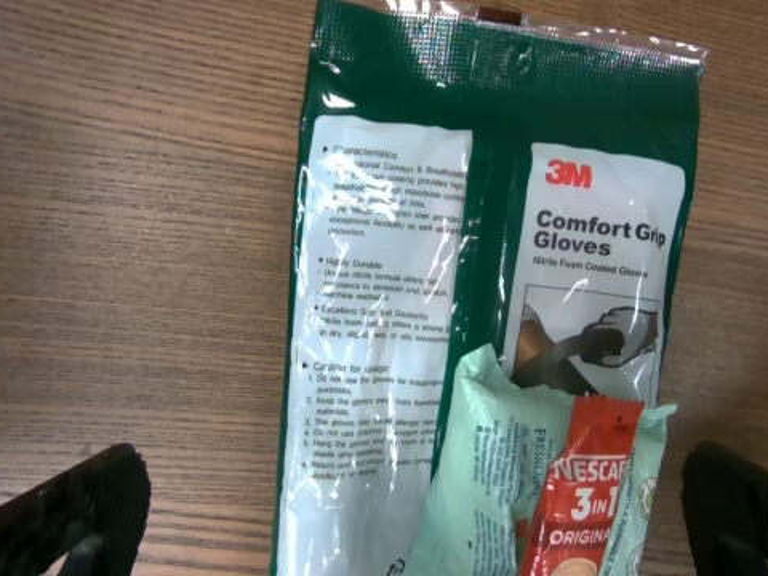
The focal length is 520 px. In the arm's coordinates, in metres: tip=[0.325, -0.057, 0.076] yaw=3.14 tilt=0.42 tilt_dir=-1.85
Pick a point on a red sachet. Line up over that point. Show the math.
Red sachet: at (575, 511)
Spot straight below the gripper: (387, 382)
Offset right in the picture ≈ 0.045 m
Offset up in the picture ≈ -0.024 m
Picture right, in the arm's axes = (cos(yaw), sin(yaw)) = (cos(3.14), sin(3.14)) = (-1.000, 0.002)
Picture up, in the arm's axes = (-sin(yaw), cos(yaw)) = (-0.002, -1.000)
Move = offset right * picture right + offset up * picture up = 0.045 * (-1.000, 0.002) + (-0.024) * (-0.002, -1.000) = (-0.045, 0.024) m
Target = tip + move = (0.325, -0.057) + (-0.045, 0.024) = (0.280, -0.033) m
Distance to move = sqrt((-0.045)^2 + 0.024^2) = 0.051 m
Lined up before the move (within 0.02 m)? 0.051 >= 0.02, so no
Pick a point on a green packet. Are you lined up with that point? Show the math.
Green packet: at (501, 122)
Spot straight below the gripper: (387, 382)
Offset right in the picture ≈ 0.038 m
Offset up in the picture ≈ 0.085 m
Picture right, in the arm's axes = (cos(yaw), sin(yaw)) = (cos(3.14), sin(3.14)) = (-1.000, 0.002)
Picture up, in the arm's axes = (-sin(yaw), cos(yaw)) = (-0.002, -1.000)
Move = offset right * picture right + offset up * picture up = 0.038 * (-1.000, 0.002) + 0.085 * (-0.002, -1.000) = (-0.038, -0.085) m
Target = tip + move = (0.325, -0.057) + (-0.038, -0.085) = (0.287, -0.142) m
Distance to move = sqrt((-0.038)^2 + (-0.085)^2) = 0.093 m
Lined up (within 0.02 m)? 0.093 >= 0.02, so no
